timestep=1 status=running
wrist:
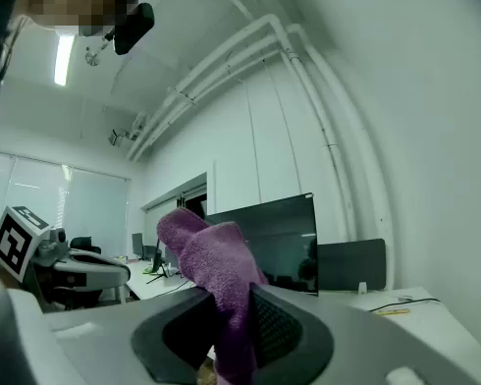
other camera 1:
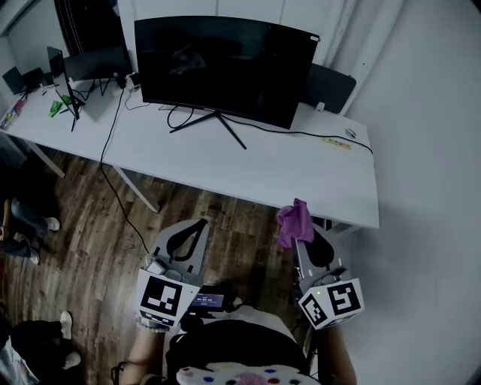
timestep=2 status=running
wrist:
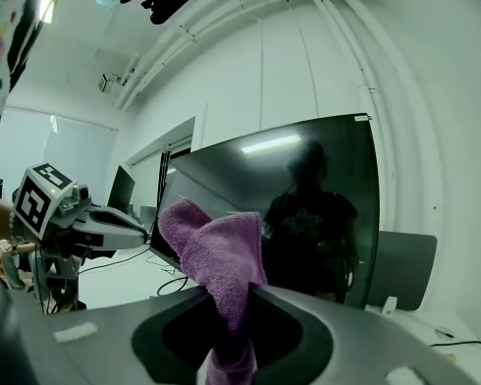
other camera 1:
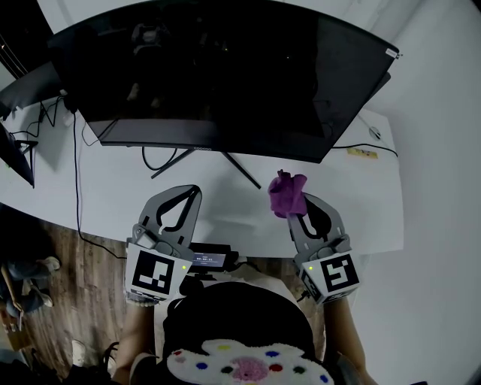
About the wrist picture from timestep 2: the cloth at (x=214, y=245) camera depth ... 0.3 ft
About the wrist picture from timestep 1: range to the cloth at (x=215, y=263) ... 0.3 ft
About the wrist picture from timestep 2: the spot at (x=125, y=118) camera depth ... 7.8 ft
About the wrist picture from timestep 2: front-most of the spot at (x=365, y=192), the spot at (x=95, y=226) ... the spot at (x=95, y=226)
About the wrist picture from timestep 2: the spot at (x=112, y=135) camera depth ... 7.2 ft
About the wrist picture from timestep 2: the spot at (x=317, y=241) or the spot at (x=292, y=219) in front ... the spot at (x=317, y=241)
